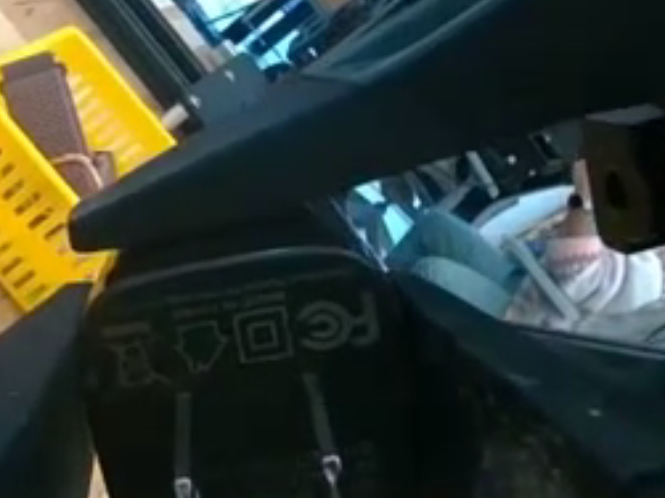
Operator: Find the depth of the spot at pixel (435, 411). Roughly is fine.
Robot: 93 mm
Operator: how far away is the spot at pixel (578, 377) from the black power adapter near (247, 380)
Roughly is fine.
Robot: 31 mm
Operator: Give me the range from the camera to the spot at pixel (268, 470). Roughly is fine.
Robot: 92 mm
